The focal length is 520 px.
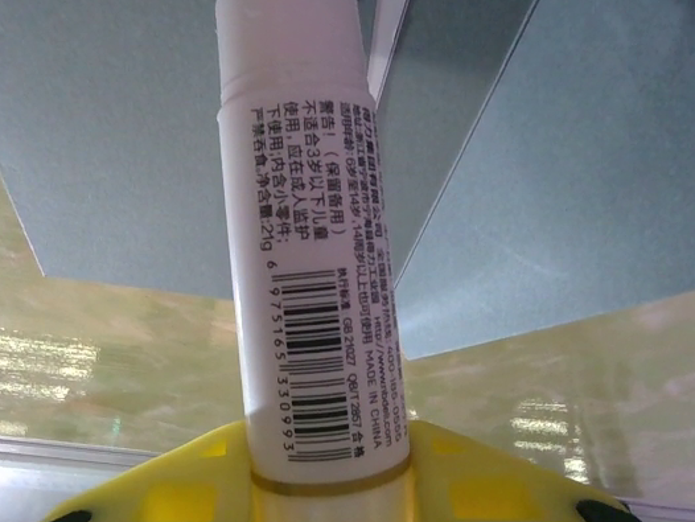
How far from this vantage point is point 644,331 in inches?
7.23

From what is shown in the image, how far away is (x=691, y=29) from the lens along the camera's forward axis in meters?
0.094

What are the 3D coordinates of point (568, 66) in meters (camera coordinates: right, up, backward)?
(0.043, 0.038, -0.101)

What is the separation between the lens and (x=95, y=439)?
302 millimetres

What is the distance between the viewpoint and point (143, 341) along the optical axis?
199 millimetres

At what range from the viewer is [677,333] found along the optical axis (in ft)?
0.606

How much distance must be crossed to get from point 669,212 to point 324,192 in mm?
106

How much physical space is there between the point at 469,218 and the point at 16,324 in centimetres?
17.1

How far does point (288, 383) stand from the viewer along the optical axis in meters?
0.072

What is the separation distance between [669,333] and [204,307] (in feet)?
0.534

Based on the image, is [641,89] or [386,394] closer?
[386,394]

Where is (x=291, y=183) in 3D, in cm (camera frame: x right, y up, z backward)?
(-0.8, 1.1, -7.1)

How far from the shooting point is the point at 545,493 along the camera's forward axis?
68 millimetres

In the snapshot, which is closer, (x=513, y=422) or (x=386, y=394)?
(x=386, y=394)

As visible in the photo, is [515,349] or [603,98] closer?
[603,98]

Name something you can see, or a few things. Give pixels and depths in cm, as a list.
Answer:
- white glue stick (300,220): 7.1 cm

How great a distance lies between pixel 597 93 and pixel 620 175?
2.7cm

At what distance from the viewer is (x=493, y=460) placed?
7.6cm
